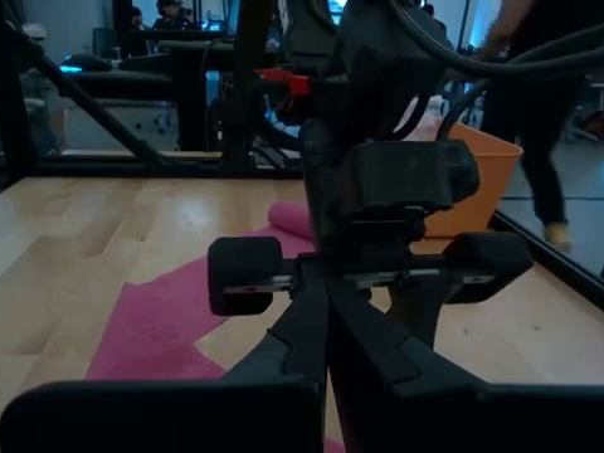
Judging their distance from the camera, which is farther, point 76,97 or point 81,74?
point 81,74

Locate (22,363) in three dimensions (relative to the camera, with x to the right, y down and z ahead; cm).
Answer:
(-21.1, 10.3, 29.7)

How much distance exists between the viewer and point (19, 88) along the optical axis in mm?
626

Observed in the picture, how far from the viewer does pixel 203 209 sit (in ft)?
1.930

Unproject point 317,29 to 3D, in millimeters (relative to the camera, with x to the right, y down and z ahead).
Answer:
(13, -164, 341)

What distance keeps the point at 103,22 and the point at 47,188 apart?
446.5 centimetres

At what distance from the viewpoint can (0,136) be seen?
0.640 metres

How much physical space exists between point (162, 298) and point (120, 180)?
14.67 inches

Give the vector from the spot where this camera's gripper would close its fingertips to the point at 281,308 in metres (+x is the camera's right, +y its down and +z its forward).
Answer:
(-0.026, 0.058, 0.272)

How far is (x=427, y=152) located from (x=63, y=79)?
0.644 meters

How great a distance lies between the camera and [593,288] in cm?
43.3

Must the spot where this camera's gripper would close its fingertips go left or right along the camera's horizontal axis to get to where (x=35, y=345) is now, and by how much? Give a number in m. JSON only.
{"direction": "left", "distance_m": 0.219}

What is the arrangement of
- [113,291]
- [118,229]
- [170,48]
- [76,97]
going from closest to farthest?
1. [113,291]
2. [118,229]
3. [76,97]
4. [170,48]

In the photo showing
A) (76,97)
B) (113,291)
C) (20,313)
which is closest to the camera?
(20,313)

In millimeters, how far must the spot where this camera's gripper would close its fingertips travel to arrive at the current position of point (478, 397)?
73

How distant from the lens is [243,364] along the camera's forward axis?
63mm

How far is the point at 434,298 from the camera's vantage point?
0.233 meters

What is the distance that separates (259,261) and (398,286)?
8.6 cm

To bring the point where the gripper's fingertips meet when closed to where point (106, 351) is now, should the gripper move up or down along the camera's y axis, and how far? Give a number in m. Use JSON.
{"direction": "down", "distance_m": 0.080}

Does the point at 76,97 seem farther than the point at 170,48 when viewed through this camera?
No

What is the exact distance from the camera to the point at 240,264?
0.213 m

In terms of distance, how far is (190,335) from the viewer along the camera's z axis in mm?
340

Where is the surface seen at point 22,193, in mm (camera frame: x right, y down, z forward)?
(-425, -51, 600)

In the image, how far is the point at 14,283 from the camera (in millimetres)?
389

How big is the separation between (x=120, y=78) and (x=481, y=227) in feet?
3.079

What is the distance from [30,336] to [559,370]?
0.430 meters

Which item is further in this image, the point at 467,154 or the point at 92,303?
the point at 92,303
